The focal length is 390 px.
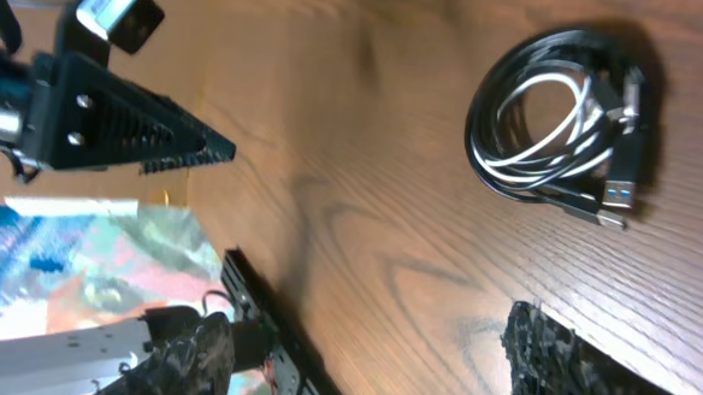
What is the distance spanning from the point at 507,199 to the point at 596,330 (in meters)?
0.096

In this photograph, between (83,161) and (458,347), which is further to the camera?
(458,347)

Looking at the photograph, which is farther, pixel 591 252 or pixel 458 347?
pixel 458 347

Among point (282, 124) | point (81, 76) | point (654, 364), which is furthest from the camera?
point (282, 124)

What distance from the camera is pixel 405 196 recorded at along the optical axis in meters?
0.349

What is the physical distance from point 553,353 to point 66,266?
1056 mm

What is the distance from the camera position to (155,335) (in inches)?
17.49

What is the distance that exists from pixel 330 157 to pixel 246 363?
275mm

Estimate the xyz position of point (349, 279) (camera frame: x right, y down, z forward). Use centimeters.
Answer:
(-0.2, 8.6, 40.7)

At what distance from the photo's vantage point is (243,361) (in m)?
0.481

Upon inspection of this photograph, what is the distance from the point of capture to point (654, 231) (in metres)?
0.200

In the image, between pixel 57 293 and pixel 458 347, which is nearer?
pixel 458 347

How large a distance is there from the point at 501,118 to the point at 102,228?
0.916 m

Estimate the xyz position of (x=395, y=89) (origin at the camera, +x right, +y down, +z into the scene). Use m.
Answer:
(0.041, -0.100, 0.364)

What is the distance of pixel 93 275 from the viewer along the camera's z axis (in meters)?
0.913

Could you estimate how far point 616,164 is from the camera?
201 millimetres

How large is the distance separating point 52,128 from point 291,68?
1.150 feet

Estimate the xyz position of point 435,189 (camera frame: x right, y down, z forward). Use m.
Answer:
(0.069, -0.006, 0.321)

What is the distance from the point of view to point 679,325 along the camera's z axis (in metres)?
0.190

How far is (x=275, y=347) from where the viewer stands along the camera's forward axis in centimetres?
47.7

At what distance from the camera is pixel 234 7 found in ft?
2.372

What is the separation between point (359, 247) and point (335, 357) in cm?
12.8

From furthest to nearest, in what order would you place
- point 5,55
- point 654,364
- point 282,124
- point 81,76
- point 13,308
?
point 13,308 > point 282,124 > point 5,55 > point 81,76 > point 654,364
